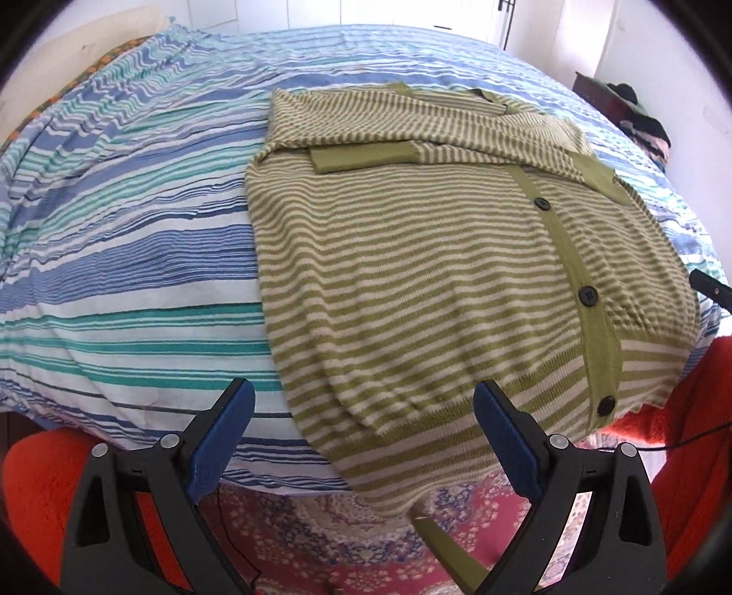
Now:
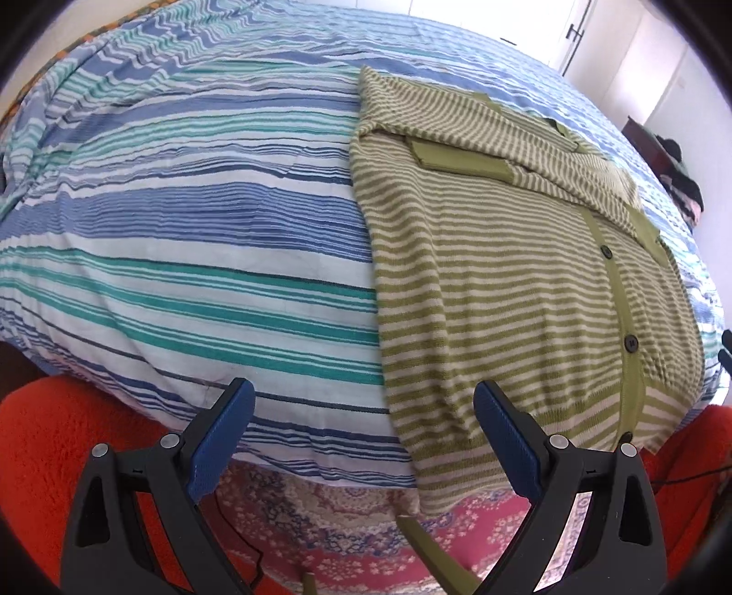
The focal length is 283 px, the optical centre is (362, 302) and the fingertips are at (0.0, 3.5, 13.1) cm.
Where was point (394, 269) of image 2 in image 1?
[276, 279]
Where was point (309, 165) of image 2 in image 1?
[215, 201]
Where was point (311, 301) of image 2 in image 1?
[213, 324]
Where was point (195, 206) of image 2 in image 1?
[127, 261]
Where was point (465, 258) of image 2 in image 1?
[355, 250]
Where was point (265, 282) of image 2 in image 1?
[178, 314]
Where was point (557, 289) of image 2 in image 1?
[472, 257]
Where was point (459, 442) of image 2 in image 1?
[371, 439]
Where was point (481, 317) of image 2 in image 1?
[375, 307]
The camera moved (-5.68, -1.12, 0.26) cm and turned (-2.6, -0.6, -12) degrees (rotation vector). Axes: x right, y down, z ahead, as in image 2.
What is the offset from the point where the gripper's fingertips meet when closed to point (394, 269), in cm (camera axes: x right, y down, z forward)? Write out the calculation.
Same point in image 1: (276, 279)
Lens distortion: small
With the camera's turn undone = (276, 279) rotated by (2.6, 0.6, 12) degrees = (287, 249)
Shift in x = 287 - 394 = -107 px
Pixels from centre = 287 - 362 = -75 px
Depth = (focal length * move right - pixels from centre * move ahead) / shift = (283 * (-5.68) - (-75) * 0.26) / (-107) = (-1607.44 - (-19.5)) / (-107) = -1587.94 / (-107) = 14.8 cm
Right of the camera = (x - centre x) * depth / focal length = (394 - 362) * 14.8 / 283 = 1.7 cm
Down from the camera = (y - centre y) * depth / focal length = (269 - 302) * 14.8 / 283 = -1.7 cm
From the fingertips = (right, down, depth) - fingertips = (1.7, -1.7, 14.8) - (0.0, 3.5, 13.1) = (1.7, -5.2, 1.7) cm
Between the fingers? no
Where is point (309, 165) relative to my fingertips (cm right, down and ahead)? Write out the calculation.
Same point in image 1: (215, 201)
Lens distortion: too large to triangulate
Depth by eye ~ 19.1 cm
Right of the camera ~ -3.9 cm
Down from the camera ~ -10.2 cm
From the fingertips = (right, down, depth) - fingertips = (-3.9, -10.2, 19.1) - (0.0, 3.5, 13.1) = (-3.9, -13.7, 6.0) cm
Between the fingers? no
